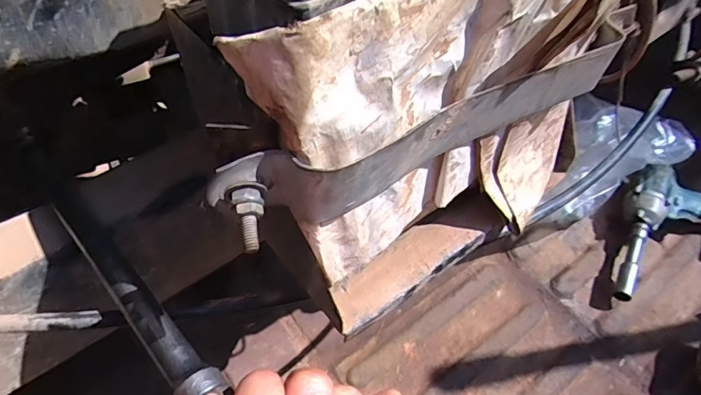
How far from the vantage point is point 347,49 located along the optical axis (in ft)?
0.486

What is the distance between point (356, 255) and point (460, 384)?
433 millimetres

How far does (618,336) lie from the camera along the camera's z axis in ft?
2.024

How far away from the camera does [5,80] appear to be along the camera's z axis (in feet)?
0.828

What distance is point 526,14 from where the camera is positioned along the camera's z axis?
18.7 cm

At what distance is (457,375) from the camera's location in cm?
57.2

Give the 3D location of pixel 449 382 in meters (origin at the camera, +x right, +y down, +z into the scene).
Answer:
(0.123, 0.229, 0.566)

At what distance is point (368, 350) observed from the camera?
0.588 meters

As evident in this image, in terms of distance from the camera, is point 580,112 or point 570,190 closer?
point 570,190

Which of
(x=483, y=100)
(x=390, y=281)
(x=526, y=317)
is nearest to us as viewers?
(x=483, y=100)

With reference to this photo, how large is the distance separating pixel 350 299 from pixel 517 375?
431mm

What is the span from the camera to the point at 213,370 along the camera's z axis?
192 mm

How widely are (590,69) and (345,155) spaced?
0.476 feet

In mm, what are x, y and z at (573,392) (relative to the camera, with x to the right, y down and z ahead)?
(276, 242, 565)

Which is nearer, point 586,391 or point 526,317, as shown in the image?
point 586,391

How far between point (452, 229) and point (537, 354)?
41.2 cm

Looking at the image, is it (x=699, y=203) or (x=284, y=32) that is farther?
(x=699, y=203)

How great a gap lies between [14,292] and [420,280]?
0.750 ft

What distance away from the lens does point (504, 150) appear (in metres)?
0.249

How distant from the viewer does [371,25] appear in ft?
0.488

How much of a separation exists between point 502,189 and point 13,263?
282 millimetres

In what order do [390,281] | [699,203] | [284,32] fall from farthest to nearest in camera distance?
[699,203]
[390,281]
[284,32]

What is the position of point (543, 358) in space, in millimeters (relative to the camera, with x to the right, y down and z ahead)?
(250, 209, 593)
